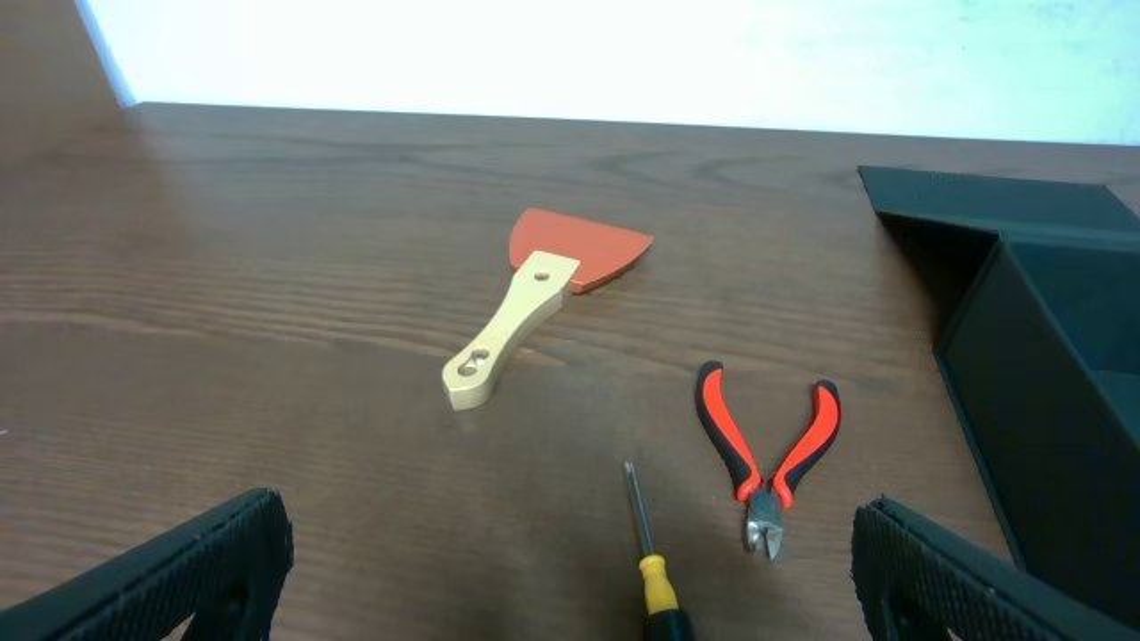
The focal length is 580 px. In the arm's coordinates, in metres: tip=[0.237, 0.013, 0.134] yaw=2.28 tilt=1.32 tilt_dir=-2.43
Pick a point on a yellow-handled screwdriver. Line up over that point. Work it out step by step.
Yellow-handled screwdriver: pixel (651, 561)
Spot straight below the gripper: below the image
Gap right in the image ~ 0.032 m
Gap up in the image ~ 0.063 m
Image right, in the arm's axes = (cos(yaw), sin(yaw)) = (cos(2.28), sin(2.28)) = (-0.651, 0.759)
Image up, in the arm's axes = (-sin(yaw), cos(yaw)) = (-0.759, -0.651)
Move = gap right * image right + gap up * image up = 0.032 * (-0.651, 0.759) + 0.063 * (-0.759, -0.651) = (-0.069, -0.017) m
Goal = tip + move = (0.237, 0.013) + (-0.069, -0.017) = (0.168, -0.004) m
Length of the move = sqrt((-0.069)**2 + (-0.017)**2) = 0.071 m
Lined up to begin with (within 0.02 m)? 0.071 >= 0.02, so no
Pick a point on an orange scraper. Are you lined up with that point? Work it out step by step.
Orange scraper: pixel (533, 305)
Spot straight below the gripper: below the image
Gap right in the image ~ -0.024 m
Gap up in the image ~ 0.219 m
Image right, in the arm's axes = (cos(yaw), sin(yaw)) = (cos(2.28), sin(2.28)) = (-0.651, 0.759)
Image up, in the arm's axes = (-sin(yaw), cos(yaw)) = (-0.759, -0.651)
Move = gap right * image right + gap up * image up = -0.024 * (-0.651, 0.759) + 0.219 * (-0.759, -0.651) = (-0.151, -0.161) m
Goal = tip + move = (0.237, 0.013) + (-0.151, -0.161) = (0.086, -0.148) m
Length of the move = sqrt((-0.151)**2 + (-0.161)**2) = 0.221 m
Lined up (within 0.02 m)? 0.221 >= 0.02, so no
